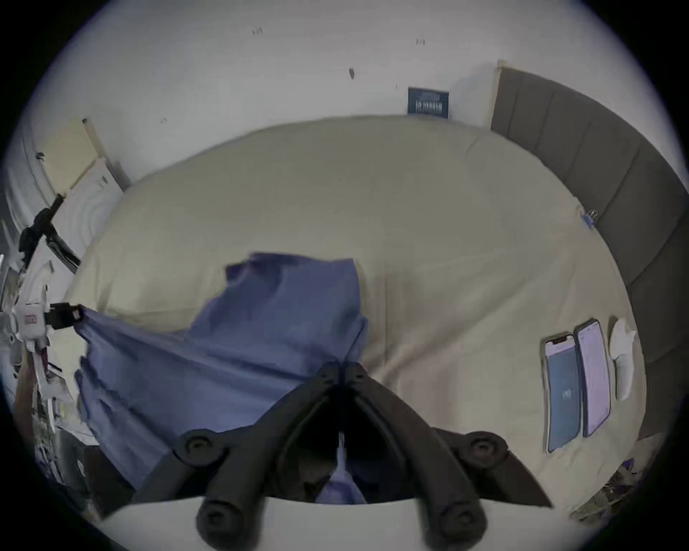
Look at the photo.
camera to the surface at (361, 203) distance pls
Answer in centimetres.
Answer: 29.8 centimeters
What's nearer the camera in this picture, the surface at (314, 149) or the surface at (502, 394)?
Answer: the surface at (502, 394)
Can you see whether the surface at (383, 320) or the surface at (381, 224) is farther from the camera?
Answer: the surface at (381, 224)
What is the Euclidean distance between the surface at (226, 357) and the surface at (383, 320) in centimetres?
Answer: 17.1 centimeters
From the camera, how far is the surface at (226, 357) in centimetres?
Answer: 18.2 centimeters
